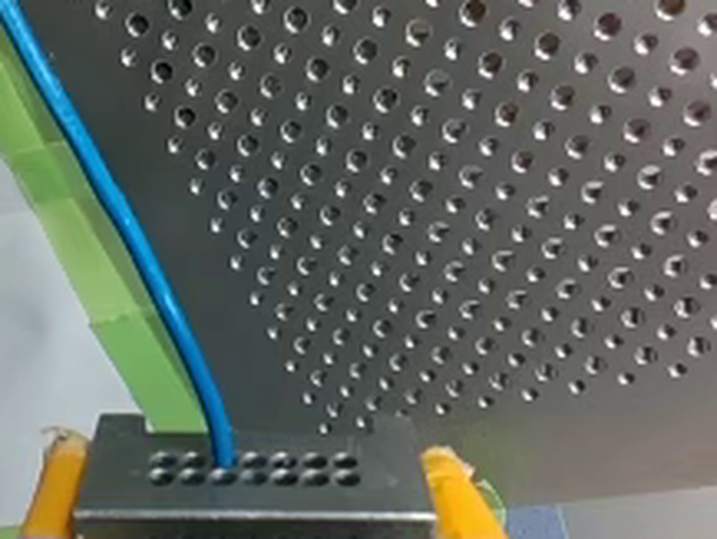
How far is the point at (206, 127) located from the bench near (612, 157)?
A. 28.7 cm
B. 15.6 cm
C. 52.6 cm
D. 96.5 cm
B.
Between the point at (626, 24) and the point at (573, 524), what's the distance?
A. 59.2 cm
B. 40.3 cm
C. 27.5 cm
B.
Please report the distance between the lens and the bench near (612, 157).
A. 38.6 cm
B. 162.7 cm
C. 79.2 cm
A.
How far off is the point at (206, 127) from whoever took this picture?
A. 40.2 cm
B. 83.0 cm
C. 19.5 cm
A.
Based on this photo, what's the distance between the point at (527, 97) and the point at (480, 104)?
1.6 cm
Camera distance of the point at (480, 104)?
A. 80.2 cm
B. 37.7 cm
B.
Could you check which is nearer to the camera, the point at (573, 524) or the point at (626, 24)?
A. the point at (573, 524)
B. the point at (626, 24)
B.
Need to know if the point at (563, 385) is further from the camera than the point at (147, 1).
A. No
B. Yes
B.
